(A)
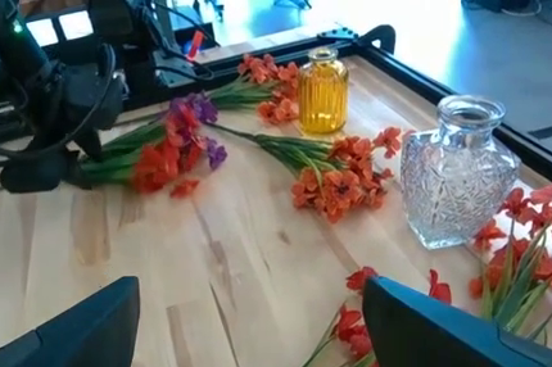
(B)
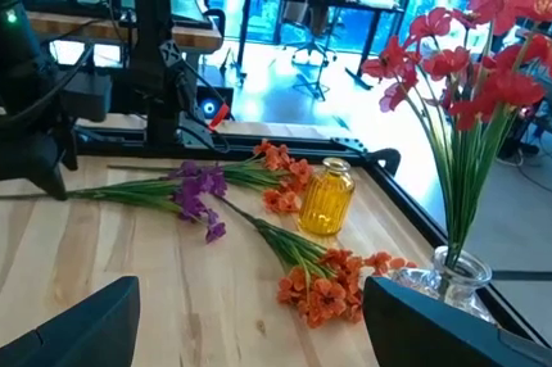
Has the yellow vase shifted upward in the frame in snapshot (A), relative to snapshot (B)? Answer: Yes.
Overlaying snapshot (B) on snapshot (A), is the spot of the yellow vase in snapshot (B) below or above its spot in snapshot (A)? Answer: Below.
